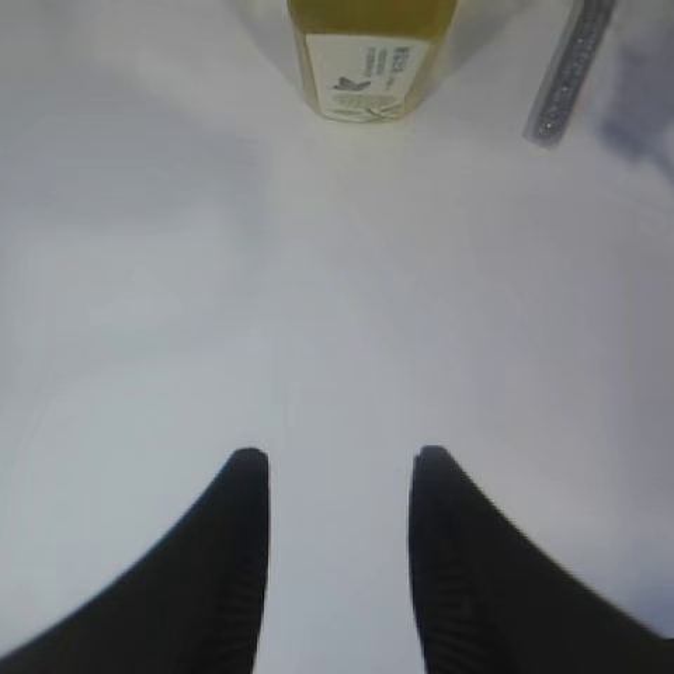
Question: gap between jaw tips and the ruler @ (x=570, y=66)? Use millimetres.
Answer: 306mm in a straight line.

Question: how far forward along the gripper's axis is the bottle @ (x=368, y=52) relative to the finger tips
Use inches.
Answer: Roughly 6.6in ahead of the tips.

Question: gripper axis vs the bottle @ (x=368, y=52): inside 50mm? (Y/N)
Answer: N

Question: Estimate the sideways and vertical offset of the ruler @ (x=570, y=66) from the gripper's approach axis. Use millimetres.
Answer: The gripper should go 120mm right and 63mm up.

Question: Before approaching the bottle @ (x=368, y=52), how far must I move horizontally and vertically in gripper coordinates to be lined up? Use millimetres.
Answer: Move 12mm right and 71mm up.

